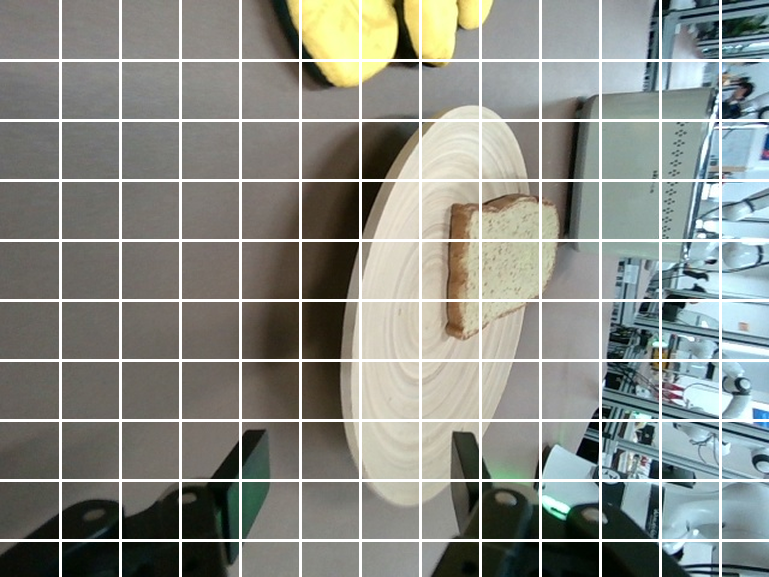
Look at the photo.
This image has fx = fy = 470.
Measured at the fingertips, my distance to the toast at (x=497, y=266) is 11 inches.
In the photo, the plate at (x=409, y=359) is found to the right of the gripper.
